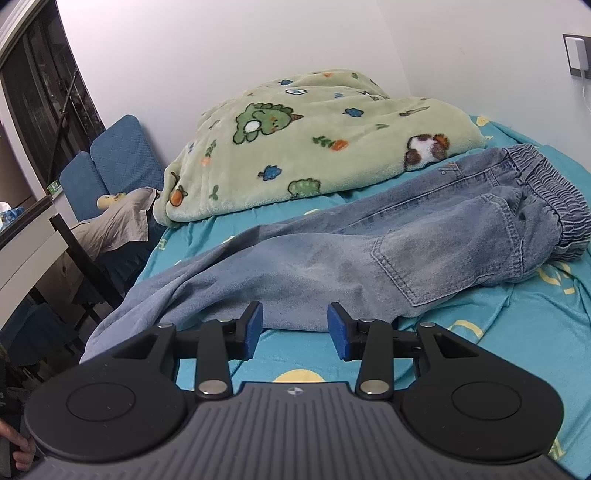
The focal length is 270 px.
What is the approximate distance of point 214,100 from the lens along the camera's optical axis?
1.077 meters

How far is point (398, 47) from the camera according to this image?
0.932 m

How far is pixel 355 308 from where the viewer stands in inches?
10.28

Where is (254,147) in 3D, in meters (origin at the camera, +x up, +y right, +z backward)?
(0.232, -0.104, -0.651)

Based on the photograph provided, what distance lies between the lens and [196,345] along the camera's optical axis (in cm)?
8.3

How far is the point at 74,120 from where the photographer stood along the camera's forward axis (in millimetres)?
1135

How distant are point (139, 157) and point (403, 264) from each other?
1.284m

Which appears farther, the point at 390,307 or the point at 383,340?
the point at 390,307

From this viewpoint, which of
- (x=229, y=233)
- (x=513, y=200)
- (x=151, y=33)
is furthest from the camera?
(x=151, y=33)

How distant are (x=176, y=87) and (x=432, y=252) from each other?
126.4 cm

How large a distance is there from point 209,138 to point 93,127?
1046 millimetres

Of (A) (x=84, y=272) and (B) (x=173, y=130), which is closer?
(A) (x=84, y=272)

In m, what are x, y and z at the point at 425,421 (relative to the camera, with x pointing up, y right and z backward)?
(-0.037, 0.026, -0.043)

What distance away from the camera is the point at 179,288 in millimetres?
360

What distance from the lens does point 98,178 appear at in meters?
1.120

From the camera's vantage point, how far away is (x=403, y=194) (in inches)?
14.23

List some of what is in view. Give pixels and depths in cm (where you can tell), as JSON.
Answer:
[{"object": "green cartoon blanket", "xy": [314, 136], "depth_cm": 61.0}, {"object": "turquoise bed sheet", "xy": [480, 332], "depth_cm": 19.5}, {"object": "wall socket", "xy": [578, 55]}]

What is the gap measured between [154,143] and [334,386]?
141.2 centimetres
